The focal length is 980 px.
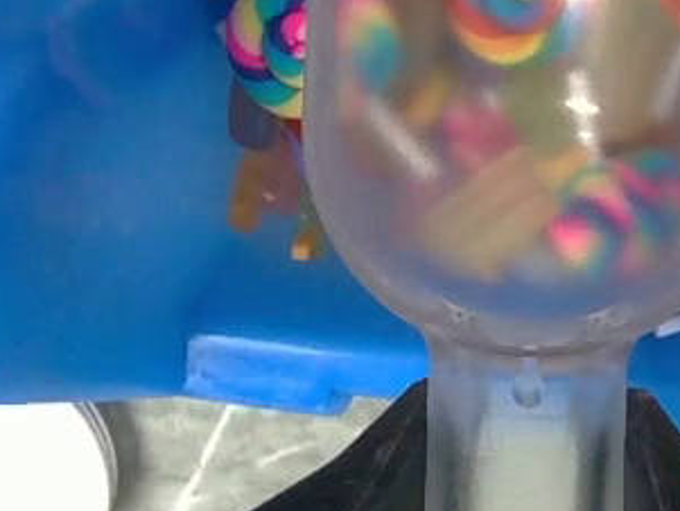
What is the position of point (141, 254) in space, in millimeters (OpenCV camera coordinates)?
(-28, 0, 157)

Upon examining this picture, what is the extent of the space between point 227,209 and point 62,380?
0.056 m

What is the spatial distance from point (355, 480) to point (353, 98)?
0.046 meters

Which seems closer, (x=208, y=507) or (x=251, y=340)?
(x=251, y=340)

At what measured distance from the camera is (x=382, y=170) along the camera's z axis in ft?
0.399

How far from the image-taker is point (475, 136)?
0.117 m

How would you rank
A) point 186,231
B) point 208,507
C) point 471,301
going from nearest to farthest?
point 471,301 < point 186,231 < point 208,507

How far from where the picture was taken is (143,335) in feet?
0.530

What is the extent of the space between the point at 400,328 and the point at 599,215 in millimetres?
69

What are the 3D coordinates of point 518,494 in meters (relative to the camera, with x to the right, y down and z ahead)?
(0.022, 0.029, 0.118)

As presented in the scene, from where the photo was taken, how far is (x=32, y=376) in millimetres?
131

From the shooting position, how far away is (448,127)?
0.118 metres

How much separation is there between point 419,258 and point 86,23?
0.164ft

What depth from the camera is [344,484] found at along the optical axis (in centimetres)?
10.4

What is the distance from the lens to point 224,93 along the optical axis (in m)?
0.179

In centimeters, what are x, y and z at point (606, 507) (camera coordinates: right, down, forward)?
(3.3, 3.1, 11.8)

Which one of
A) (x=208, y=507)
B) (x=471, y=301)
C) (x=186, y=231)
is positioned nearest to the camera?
(x=471, y=301)

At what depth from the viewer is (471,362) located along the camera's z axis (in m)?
0.121

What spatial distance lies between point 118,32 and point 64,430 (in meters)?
0.150

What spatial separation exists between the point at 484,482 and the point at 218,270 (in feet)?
0.265

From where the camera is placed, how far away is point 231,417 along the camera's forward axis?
25.5cm
